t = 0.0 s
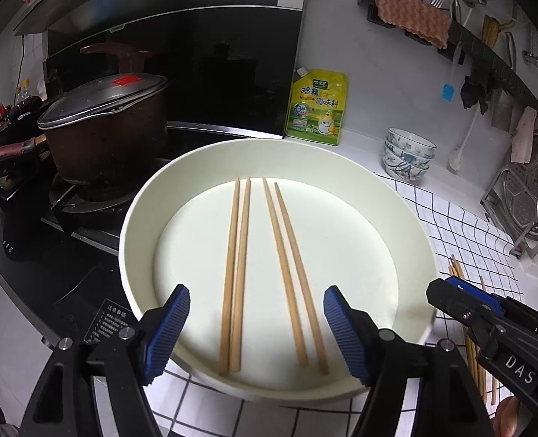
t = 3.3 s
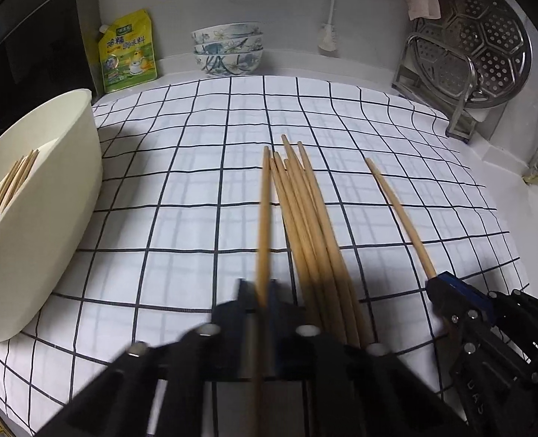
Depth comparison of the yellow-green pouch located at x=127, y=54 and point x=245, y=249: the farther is the yellow-green pouch located at x=127, y=54.
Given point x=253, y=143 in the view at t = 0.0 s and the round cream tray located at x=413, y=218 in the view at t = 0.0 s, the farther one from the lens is point x=253, y=143 in the view at t = 0.0 s.
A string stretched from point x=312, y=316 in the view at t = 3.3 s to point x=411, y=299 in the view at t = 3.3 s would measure 0.08m.
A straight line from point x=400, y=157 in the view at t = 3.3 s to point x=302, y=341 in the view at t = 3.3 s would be 0.24m long.
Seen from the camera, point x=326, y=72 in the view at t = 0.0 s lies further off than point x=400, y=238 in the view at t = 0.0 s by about 0.20m.
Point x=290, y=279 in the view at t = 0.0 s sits 0.21m from the camera.
